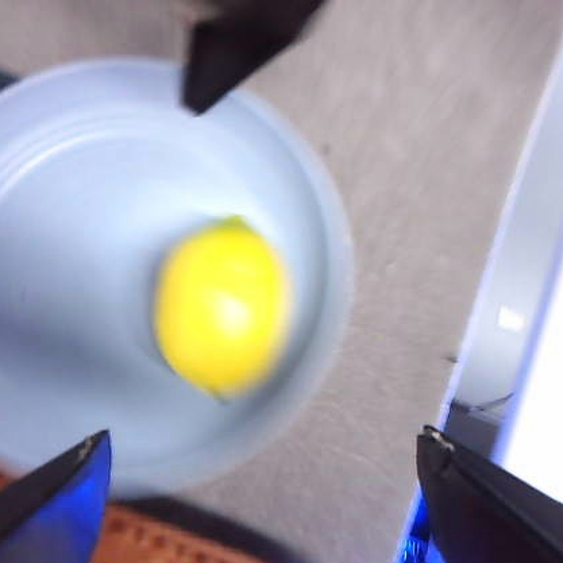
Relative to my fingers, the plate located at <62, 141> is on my left.
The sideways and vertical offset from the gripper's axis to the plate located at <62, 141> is 0.101 metres to the left and 0.050 metres up.
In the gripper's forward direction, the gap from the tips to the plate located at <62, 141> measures 0.203 metres.
